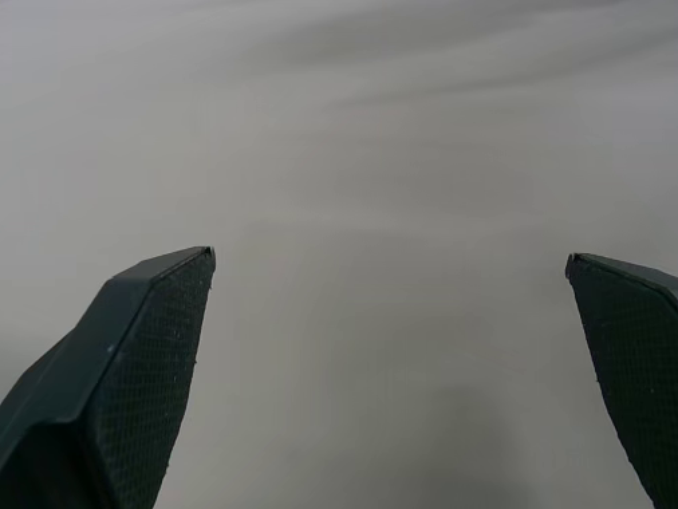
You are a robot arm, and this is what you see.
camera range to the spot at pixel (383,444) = 3.6 in
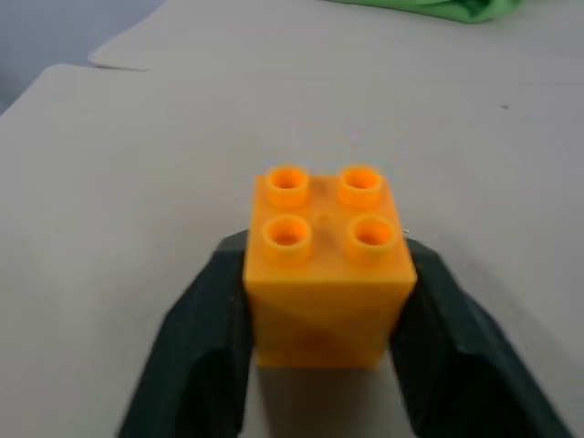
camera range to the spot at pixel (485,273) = 4.2 in
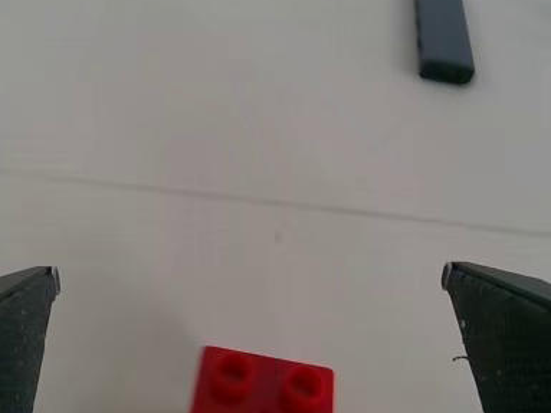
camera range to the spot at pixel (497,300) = 3.5 in
